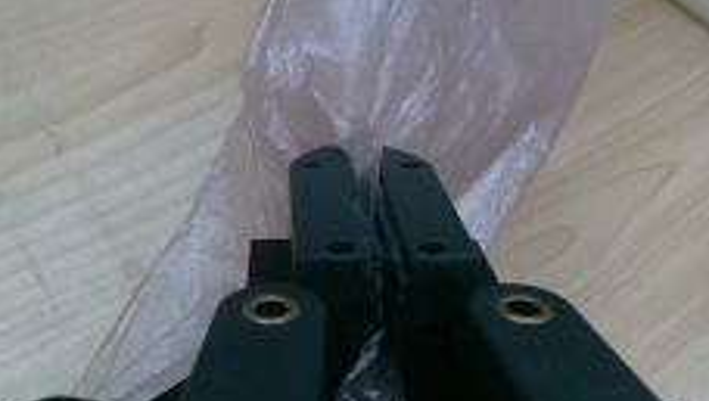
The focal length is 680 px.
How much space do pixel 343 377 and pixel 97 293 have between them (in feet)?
0.353

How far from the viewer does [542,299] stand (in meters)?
0.080

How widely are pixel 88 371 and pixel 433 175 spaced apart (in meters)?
0.103

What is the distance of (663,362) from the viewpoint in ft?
0.616

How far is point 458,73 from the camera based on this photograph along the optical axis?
0.511 feet

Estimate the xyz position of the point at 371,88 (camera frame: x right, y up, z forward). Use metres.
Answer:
(0.003, 0.024, 0.147)

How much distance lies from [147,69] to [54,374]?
0.105 meters

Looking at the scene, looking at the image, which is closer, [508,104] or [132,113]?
[508,104]

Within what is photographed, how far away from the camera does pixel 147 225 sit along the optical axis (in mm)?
185

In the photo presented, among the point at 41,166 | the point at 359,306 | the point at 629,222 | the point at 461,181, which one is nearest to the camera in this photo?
the point at 359,306

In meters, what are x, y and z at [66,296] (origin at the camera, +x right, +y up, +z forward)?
(-0.075, -0.025, 0.170)

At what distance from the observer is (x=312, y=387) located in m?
0.063

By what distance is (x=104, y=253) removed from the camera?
17.9cm

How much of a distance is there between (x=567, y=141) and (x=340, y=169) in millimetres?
138

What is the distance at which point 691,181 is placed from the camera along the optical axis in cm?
22.6

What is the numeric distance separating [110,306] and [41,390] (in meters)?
0.026

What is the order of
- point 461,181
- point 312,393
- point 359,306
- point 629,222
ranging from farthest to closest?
point 629,222, point 461,181, point 359,306, point 312,393

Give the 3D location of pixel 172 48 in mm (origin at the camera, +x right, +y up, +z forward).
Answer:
(-62, 52, 226)

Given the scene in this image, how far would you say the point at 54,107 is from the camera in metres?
0.204

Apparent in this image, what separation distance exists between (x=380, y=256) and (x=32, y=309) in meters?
0.113

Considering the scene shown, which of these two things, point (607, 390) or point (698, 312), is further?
point (698, 312)

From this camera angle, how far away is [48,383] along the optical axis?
0.157m

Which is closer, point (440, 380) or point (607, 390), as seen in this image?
point (607, 390)
